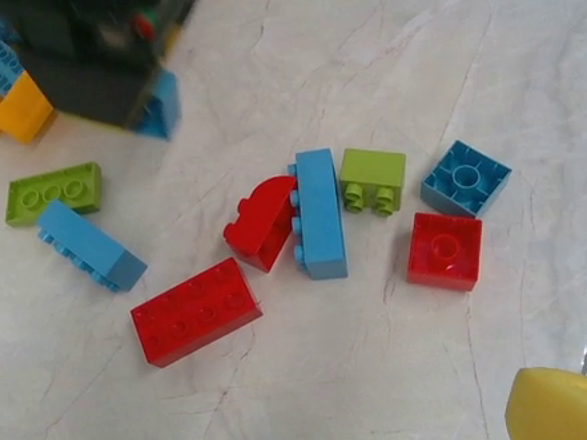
Q: Tell me the distance from the viewpoint to the lime brick at [55, 193].
A: About 0.330 m.
Q: Estimate the distance between the camera and the blue bar at [318, 213].
A: About 0.270 m.
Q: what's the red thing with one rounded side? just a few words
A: a curved toy building brick
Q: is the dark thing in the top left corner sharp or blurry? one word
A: blurry
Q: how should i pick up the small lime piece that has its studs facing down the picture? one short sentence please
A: grip it by its flat sides and lift it straight up, without bumping the pieces beside it.
Q: What's the depth of the spot at pixel [145, 209] in this frame?
A: About 0.323 m.
Q: Find the distance between the spot at pixel [585, 299] and the camera.
A: About 0.264 m.
